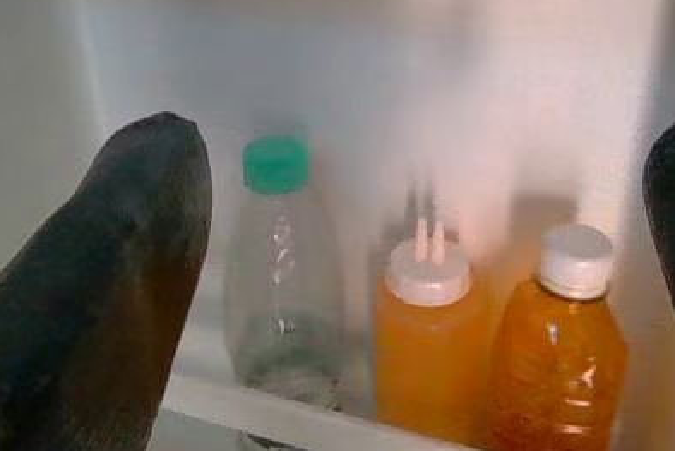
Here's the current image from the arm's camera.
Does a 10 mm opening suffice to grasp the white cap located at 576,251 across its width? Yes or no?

No

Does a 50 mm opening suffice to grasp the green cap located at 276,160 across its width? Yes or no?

Yes

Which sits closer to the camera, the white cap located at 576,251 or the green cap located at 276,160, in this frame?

The white cap

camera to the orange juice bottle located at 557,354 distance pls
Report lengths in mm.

255 mm

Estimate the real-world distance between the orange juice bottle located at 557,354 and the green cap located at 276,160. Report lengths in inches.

5.3 in

